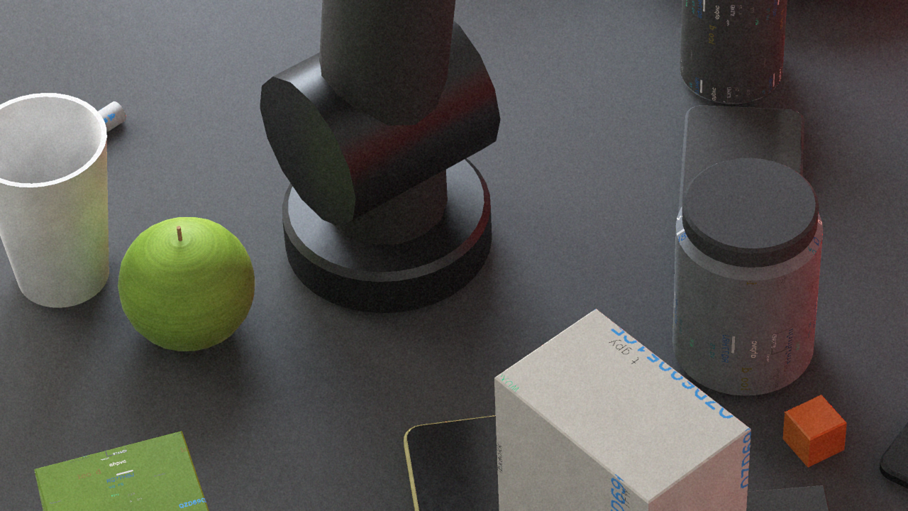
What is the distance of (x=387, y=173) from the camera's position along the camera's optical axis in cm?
167.1

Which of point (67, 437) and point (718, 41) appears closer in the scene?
point (67, 437)

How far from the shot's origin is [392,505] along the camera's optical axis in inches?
64.70

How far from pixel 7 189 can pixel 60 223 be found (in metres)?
0.040

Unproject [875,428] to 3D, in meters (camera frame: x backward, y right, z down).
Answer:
(-1.671, 0.241, 0.099)

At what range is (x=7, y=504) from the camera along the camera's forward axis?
1.653m

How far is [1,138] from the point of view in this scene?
5.672 ft

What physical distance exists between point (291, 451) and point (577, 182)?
0.274 m

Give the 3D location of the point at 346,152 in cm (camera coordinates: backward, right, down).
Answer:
(-165.1, -6.1, -5.8)

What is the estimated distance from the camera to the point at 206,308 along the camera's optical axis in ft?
5.525

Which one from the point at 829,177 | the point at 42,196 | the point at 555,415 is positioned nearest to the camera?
the point at 555,415

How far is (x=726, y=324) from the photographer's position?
5.396 ft

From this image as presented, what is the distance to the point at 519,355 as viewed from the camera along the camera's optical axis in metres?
1.720

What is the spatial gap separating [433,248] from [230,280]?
0.127 meters

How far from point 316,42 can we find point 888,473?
511 millimetres

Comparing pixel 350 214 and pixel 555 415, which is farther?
pixel 350 214

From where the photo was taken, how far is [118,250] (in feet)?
5.880
